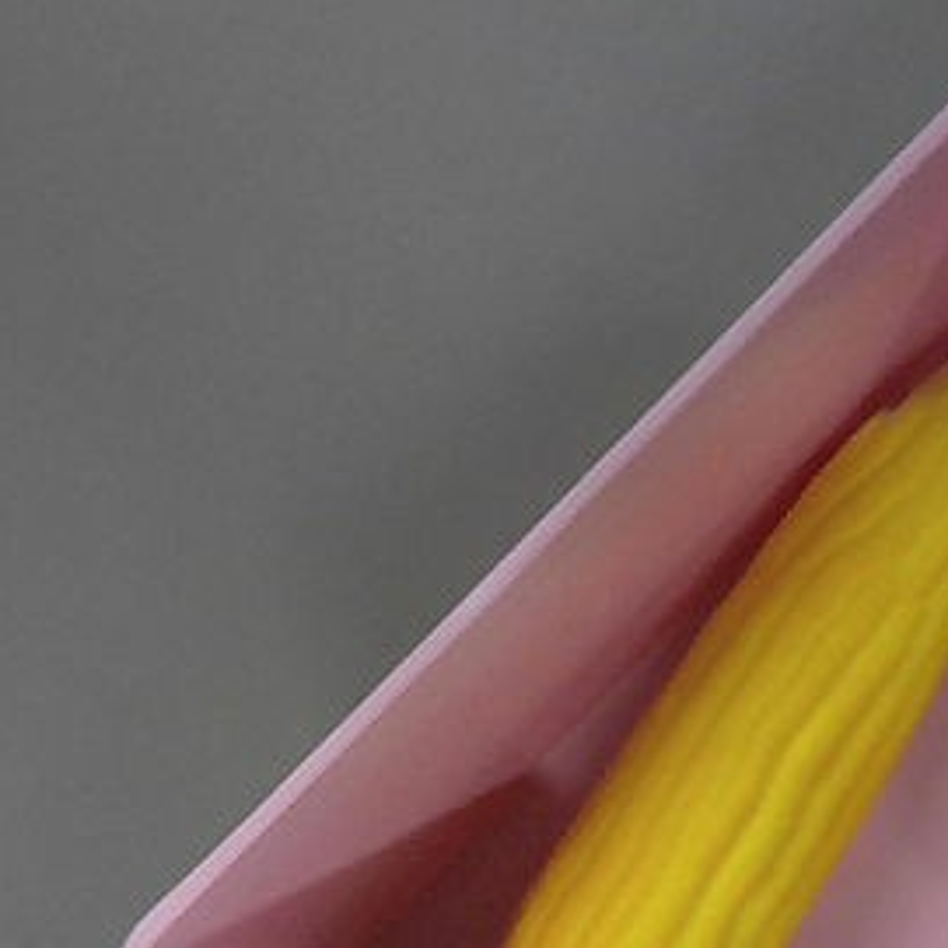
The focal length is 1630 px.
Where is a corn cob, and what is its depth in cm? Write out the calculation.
Pixel: (729, 809)
Opposite edges: (669, 687), (866, 813)
Size in the image = sqrt((866 - 669)^2 + (813 - 687)^2) = 234 px
Real size: about 4.7 cm
Distance = focal length * real size / size in the image = 1630 * 4.7 / 234 = 32.7 cm
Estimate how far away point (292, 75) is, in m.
0.409
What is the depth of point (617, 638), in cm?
34.7
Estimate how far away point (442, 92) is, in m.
0.402
